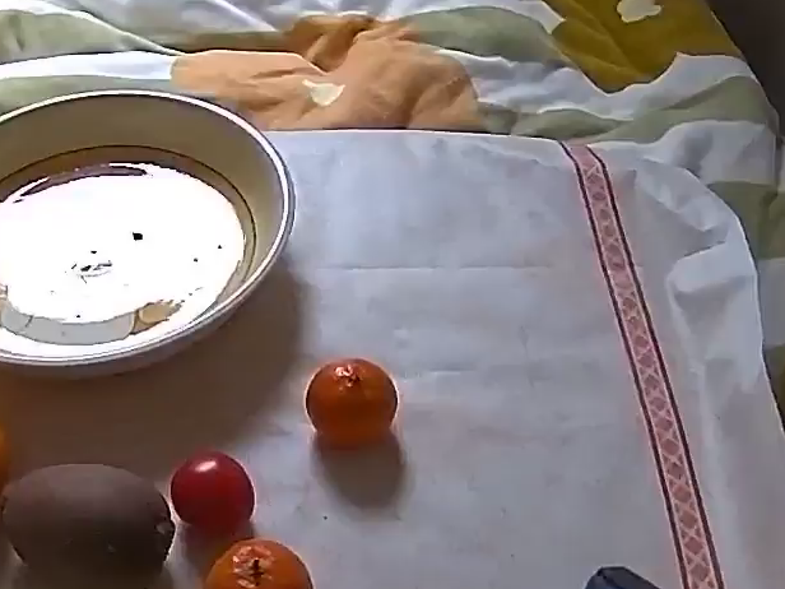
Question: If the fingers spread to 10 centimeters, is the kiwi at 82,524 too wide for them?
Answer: No

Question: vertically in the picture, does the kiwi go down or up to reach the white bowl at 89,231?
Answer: up

